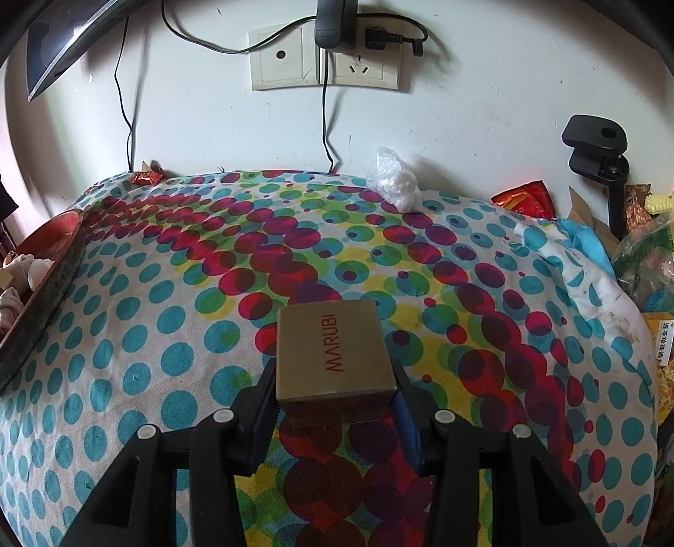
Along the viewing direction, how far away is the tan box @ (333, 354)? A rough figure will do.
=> About 10 centimetres.
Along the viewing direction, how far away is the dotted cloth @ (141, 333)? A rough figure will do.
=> About 15 centimetres.
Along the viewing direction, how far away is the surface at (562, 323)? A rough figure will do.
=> About 15 centimetres.
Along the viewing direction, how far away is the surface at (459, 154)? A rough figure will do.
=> About 26 centimetres.
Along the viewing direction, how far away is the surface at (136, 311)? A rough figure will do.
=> About 16 centimetres.
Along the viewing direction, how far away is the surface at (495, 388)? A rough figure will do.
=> About 12 centimetres.
